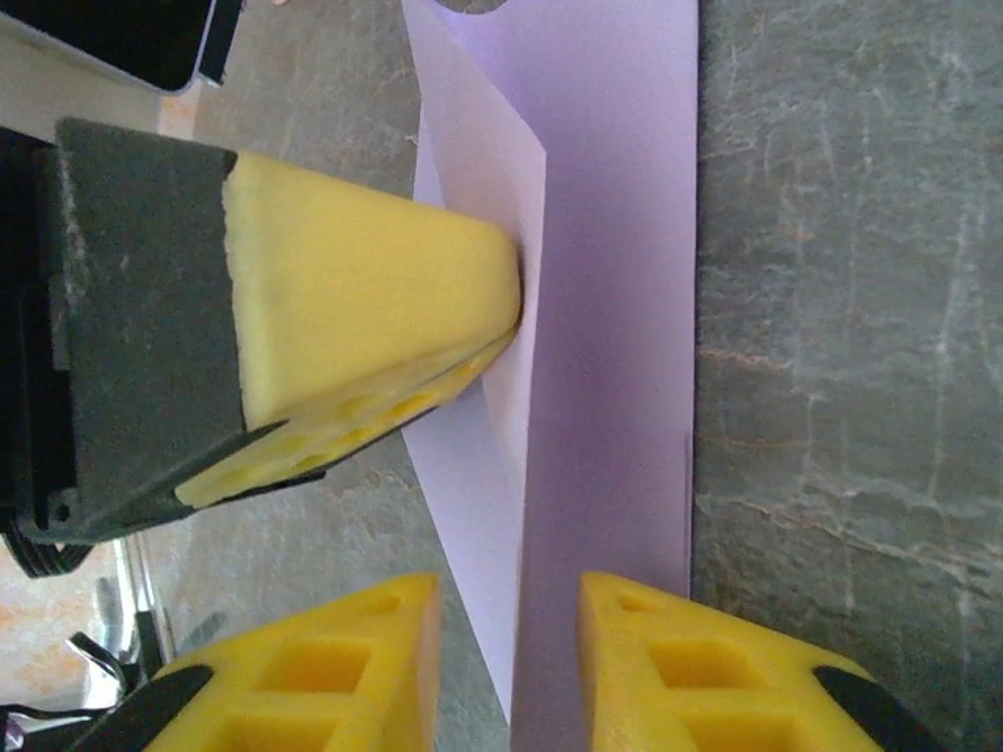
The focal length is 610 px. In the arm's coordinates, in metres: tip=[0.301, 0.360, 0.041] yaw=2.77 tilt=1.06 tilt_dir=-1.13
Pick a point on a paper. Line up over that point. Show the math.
Paper: at (558, 133)
Spot straight below the gripper: (612, 587)
Offset right in the picture ≈ -0.005 m
Offset up in the picture ≈ 0.087 m
Picture right, in the arm's axes = (cos(yaw), sin(yaw)) = (cos(2.77), sin(2.77)) = (-0.932, 0.363)
Picture up, in the arm's axes = (-sin(yaw), cos(yaw)) = (-0.363, -0.932)
Move = offset right × picture right + offset up × picture up = -0.005 × (-0.932, 0.363) + 0.087 × (-0.363, -0.932) = (-0.027, -0.083) m
Target = tip + move = (0.301, 0.360) + (-0.027, -0.083) = (0.274, 0.277) m
Distance to move = √((-0.027)² + (-0.083)²) = 0.087 m
Lined up already (within 0.02 m)? 0.087 ≥ 0.02, so no
